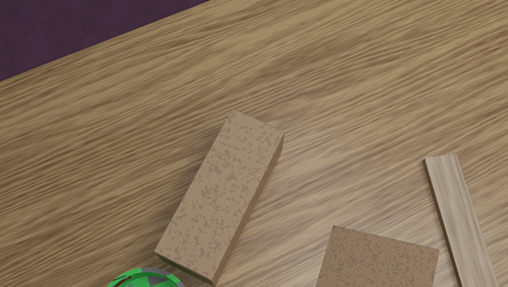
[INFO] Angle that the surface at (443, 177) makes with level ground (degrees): 0 degrees
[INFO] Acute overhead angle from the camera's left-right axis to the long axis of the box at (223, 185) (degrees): 65 degrees
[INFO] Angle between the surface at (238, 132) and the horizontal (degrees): 0 degrees
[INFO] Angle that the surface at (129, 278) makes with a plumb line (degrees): 4 degrees
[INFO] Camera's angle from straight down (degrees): 23 degrees
